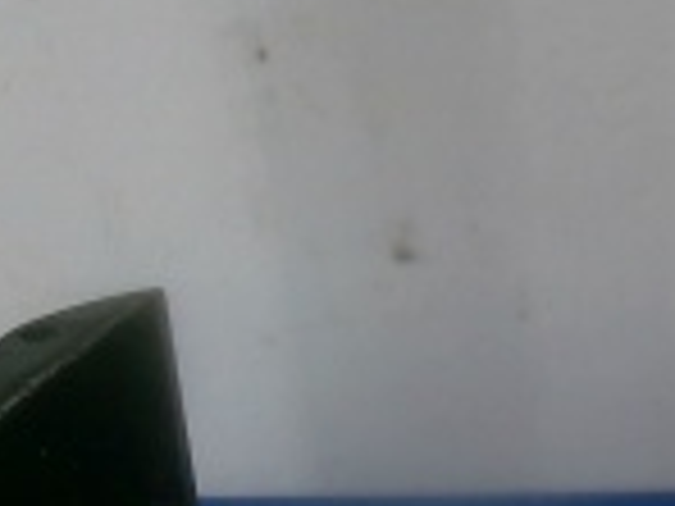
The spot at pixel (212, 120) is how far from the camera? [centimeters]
About 33.8cm.
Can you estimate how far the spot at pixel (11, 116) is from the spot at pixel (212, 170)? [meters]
About 0.071m.
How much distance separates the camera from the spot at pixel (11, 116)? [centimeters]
About 36.3cm.
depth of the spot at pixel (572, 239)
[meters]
About 0.304m.
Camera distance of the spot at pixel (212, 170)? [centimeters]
About 34.2cm.
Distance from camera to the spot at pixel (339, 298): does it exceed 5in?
Yes.
